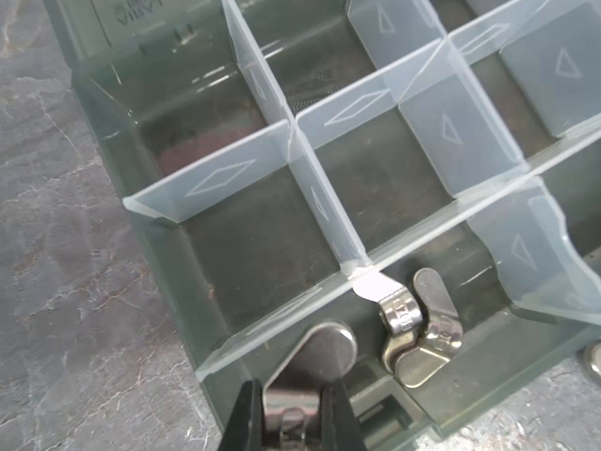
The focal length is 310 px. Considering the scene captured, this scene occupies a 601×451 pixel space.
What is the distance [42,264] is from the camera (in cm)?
16.8

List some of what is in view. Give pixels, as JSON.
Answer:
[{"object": "silver wing nut", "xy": [326, 353]}, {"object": "smoky-grey organiser box", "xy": [107, 109]}]

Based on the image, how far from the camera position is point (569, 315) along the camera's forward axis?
13.9 cm

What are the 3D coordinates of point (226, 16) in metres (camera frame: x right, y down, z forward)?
(-0.035, -0.091, 0.144)

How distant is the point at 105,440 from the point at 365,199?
18.0cm

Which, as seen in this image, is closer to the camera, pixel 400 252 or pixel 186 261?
pixel 400 252

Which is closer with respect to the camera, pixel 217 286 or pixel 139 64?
pixel 139 64

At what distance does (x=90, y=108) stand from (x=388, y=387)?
184 millimetres

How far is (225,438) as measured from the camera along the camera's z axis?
6.6 cm

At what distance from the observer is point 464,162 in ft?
0.511

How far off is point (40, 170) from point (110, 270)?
0.069 metres

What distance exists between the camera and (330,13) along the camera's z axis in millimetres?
181

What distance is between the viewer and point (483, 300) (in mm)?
175

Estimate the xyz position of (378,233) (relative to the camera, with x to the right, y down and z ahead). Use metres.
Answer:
(0.043, 0.004, 0.176)

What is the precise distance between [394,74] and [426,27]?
2.5cm

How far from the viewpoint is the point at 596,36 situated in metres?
0.148

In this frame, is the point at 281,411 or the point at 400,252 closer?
the point at 281,411

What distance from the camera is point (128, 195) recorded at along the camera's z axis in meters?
0.126
